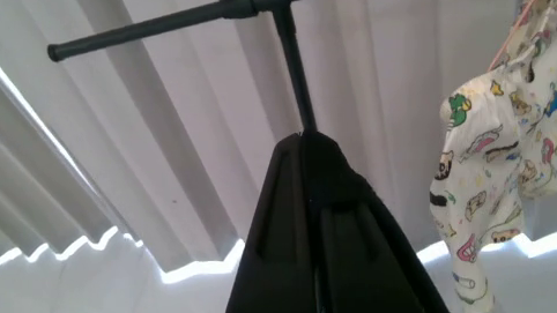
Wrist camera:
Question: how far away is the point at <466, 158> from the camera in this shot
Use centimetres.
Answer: 47.0 centimetres

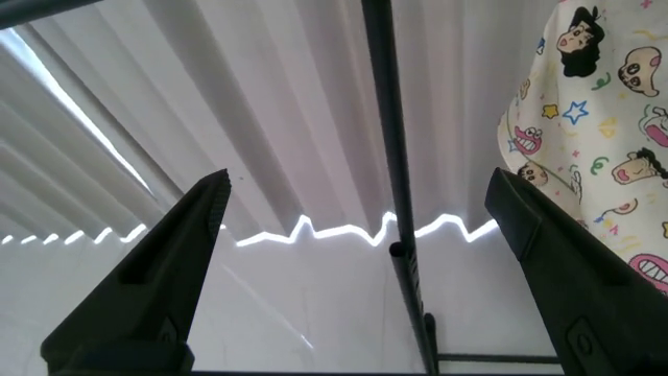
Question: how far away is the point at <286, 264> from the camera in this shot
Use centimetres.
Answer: 135.9 centimetres

